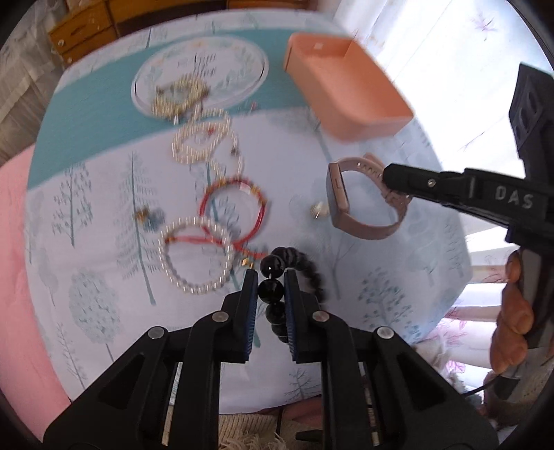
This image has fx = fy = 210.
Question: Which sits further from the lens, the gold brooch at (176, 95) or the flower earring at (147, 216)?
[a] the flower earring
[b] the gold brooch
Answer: [b] the gold brooch

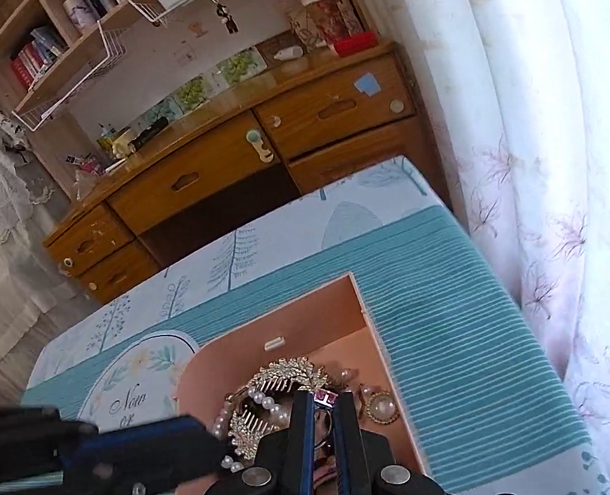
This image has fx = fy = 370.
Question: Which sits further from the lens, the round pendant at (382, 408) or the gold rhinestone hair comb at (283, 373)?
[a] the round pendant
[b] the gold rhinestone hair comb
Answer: [b] the gold rhinestone hair comb

